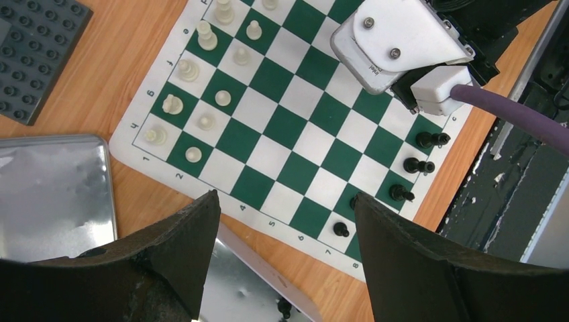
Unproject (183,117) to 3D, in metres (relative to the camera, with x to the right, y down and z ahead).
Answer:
(-0.110, -0.048, 0.301)

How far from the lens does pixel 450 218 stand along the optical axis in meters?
0.354

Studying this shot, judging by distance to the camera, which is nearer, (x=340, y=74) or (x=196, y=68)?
(x=196, y=68)

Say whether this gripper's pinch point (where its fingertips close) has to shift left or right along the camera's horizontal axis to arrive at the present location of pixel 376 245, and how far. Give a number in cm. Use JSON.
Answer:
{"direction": "right", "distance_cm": 3.5}

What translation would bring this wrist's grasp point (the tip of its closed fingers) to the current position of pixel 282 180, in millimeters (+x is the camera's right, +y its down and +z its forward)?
(-7, 0, 169)

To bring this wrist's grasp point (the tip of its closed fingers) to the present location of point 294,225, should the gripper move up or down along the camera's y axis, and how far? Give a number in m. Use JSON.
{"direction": "down", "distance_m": 0.051}

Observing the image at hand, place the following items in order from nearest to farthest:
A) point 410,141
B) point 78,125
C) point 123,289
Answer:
point 123,289 → point 78,125 → point 410,141

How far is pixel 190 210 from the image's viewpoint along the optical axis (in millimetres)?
113

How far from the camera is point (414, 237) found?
0.089 m

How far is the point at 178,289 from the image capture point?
0.093 meters

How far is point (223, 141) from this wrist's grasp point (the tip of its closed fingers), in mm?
178

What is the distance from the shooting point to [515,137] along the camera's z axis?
14.22 inches

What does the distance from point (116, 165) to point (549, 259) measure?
1.759 feet

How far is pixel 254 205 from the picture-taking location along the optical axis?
316 millimetres

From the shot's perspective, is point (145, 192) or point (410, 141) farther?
point (410, 141)

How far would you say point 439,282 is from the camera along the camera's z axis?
6.7cm

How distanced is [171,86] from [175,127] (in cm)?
4.1

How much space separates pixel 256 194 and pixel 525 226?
13.53 inches

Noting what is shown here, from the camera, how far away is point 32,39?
26.6cm

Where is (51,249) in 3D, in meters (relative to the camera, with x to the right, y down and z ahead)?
(-0.240, 0.087, 0.289)

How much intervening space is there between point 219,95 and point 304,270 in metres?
0.214

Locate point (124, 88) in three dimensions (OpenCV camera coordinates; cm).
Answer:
(-16.7, -7.7, 29.2)

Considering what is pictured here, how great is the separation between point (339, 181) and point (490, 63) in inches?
7.35

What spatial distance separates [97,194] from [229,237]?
0.140 metres

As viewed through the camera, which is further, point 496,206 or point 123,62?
point 496,206

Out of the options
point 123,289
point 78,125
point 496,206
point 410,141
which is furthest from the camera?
point 496,206

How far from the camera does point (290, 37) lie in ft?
1.022
